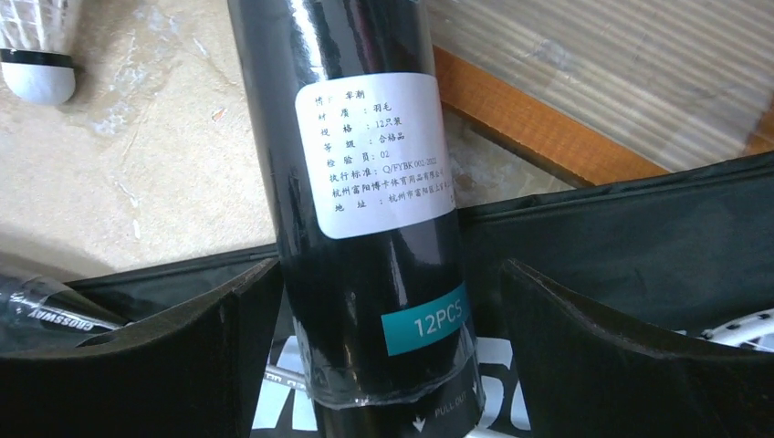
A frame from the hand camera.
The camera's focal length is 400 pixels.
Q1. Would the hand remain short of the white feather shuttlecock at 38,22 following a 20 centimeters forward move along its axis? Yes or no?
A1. No

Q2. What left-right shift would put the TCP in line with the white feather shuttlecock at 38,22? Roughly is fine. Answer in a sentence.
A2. I need to move sideways to line up with the white feather shuttlecock at 38,22, and the move is 16 centimeters left.

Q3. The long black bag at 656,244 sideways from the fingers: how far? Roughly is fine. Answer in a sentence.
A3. The arm's lateral step to align the jaws with the long black bag at 656,244 is 10 centimeters right.

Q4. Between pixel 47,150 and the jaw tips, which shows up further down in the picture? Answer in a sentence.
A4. The jaw tips are further down in the picture.

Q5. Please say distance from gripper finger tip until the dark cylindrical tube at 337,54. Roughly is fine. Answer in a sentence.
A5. The dark cylindrical tube at 337,54 sits 8 centimeters from the gripper's fingertips.

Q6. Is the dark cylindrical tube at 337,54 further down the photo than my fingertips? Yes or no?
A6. No.

